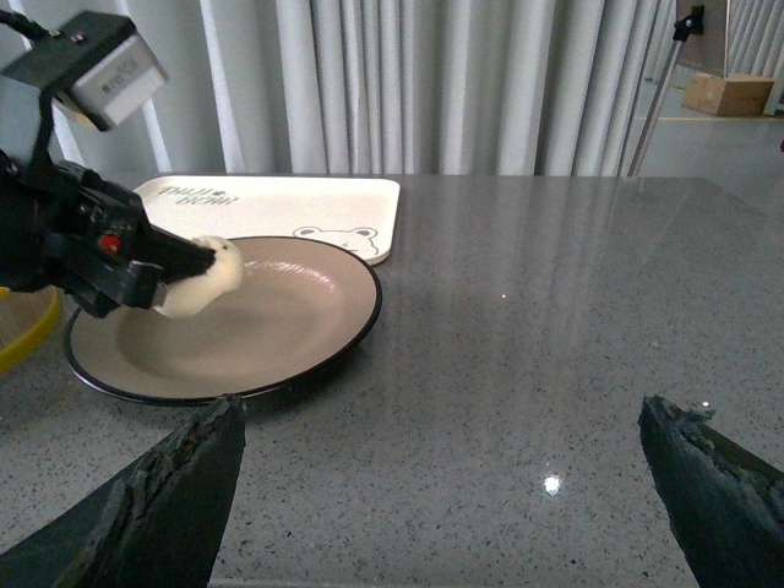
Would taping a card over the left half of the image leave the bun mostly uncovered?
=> no
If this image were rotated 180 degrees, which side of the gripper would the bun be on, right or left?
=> right
